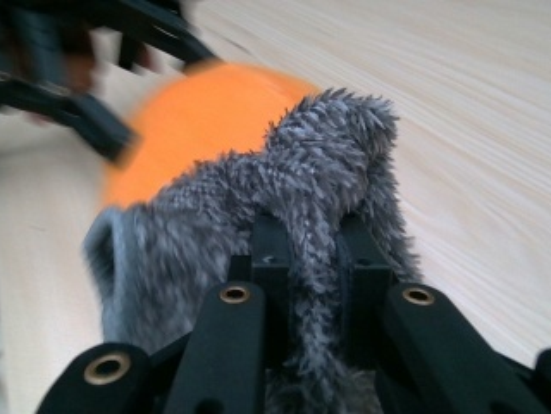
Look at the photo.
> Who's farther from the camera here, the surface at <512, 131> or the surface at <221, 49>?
surface at <221, 49>
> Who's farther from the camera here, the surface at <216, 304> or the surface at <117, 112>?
surface at <117, 112>
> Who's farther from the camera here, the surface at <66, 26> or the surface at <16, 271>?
surface at <16, 271>
